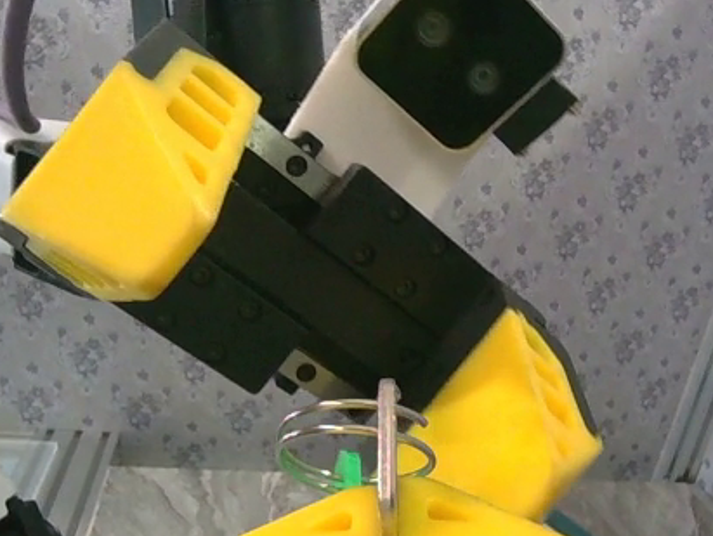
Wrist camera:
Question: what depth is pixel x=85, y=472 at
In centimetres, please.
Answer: 71.6 centimeters.

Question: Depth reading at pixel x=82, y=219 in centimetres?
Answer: 10.7 centimeters.

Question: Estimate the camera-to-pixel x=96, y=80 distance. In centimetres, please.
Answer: 64.9 centimeters.

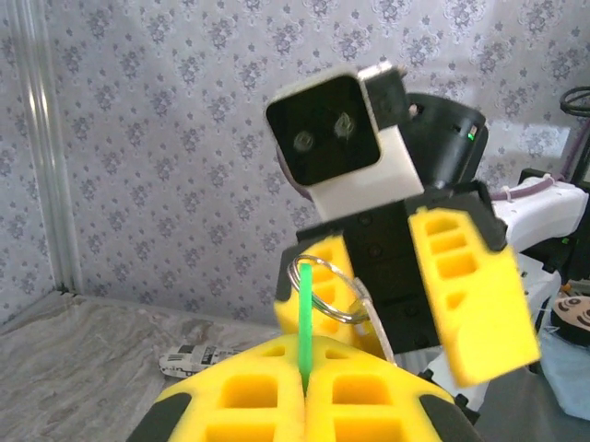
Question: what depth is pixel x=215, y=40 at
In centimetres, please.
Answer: 64.2 centimeters.

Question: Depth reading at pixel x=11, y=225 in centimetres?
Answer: 70.3 centimeters.

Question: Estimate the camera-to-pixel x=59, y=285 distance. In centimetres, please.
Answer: 84.1 centimeters.

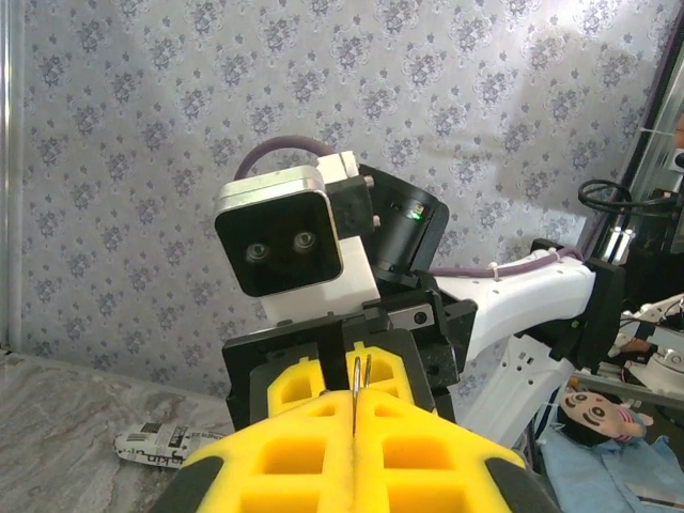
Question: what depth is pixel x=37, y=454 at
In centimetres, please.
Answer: 55.4 centimeters.

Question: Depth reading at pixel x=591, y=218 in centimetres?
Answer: 70.7 centimeters.

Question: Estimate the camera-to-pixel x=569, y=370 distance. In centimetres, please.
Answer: 44.0 centimeters.

